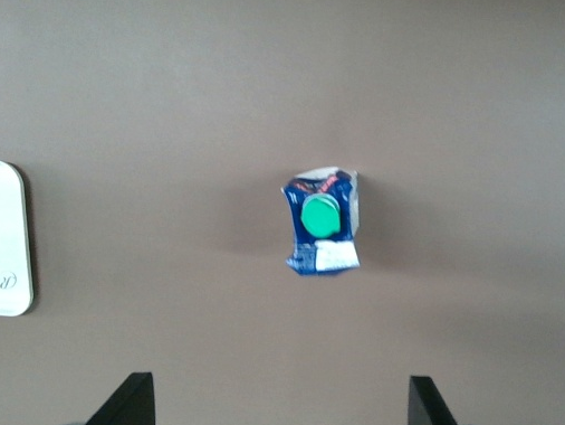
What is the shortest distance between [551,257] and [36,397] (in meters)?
0.75

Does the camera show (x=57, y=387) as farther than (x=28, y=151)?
Yes

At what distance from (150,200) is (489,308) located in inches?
18.18

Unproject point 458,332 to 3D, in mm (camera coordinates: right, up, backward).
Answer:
(228, -156, -539)

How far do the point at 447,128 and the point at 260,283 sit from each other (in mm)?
306

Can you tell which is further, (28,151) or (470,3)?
(28,151)

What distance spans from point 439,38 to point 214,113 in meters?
0.28

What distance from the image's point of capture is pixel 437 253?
529 mm

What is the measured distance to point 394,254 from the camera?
1.767 ft

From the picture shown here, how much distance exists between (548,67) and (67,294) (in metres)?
0.69

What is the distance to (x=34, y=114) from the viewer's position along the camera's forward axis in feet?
1.95

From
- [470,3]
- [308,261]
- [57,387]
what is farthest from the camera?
[57,387]

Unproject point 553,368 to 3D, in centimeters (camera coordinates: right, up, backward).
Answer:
(35.1, -20.2, -52.4)

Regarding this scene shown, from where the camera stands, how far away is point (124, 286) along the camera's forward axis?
0.61m

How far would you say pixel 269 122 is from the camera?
542mm

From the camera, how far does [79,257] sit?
614 millimetres

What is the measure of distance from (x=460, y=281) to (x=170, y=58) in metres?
0.46

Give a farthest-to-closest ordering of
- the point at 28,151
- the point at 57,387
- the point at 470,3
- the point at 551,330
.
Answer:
the point at 57,387
the point at 28,151
the point at 551,330
the point at 470,3

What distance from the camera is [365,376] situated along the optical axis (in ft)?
1.87

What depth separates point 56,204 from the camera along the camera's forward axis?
0.61 meters

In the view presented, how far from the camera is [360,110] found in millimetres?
521

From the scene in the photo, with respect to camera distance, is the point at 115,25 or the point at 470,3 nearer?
the point at 470,3

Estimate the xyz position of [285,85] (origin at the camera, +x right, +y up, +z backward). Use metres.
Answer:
(0.004, 0.154, -0.532)
